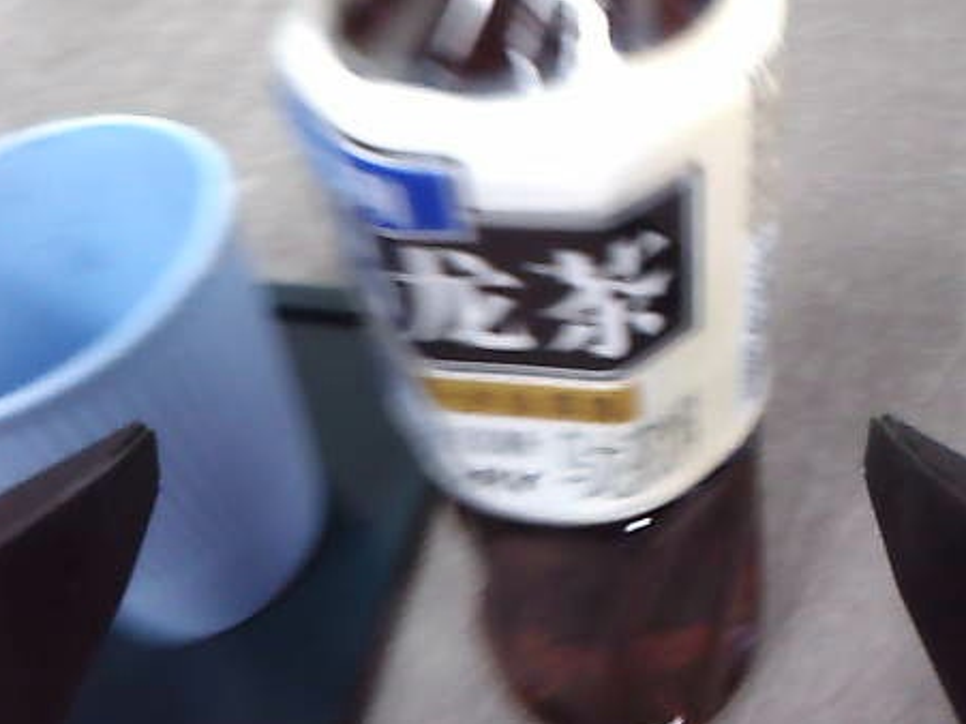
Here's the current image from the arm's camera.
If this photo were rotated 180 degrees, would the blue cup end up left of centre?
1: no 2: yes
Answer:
1
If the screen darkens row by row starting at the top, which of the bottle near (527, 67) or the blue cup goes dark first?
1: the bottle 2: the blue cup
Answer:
1
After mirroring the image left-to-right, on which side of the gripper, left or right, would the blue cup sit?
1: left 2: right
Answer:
2
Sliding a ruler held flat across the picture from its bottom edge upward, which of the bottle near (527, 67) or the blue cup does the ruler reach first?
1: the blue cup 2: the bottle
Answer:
1
